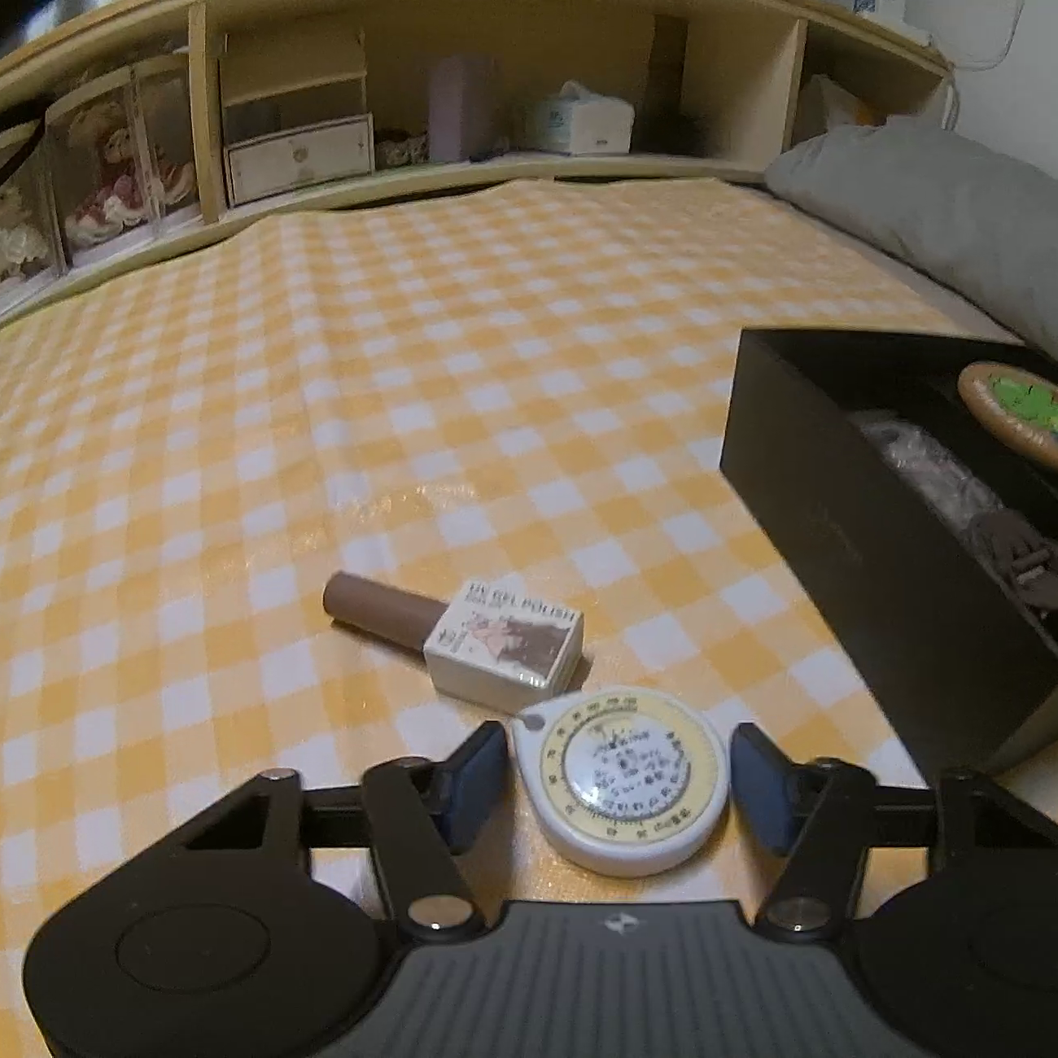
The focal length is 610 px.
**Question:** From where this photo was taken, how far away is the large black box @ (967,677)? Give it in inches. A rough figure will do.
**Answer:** Somewhere near 5 inches.

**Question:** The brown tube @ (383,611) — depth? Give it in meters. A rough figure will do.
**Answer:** 0.18 meters, roughly.

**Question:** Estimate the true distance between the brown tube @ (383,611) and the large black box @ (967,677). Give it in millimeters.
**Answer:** It's about 168 millimeters.

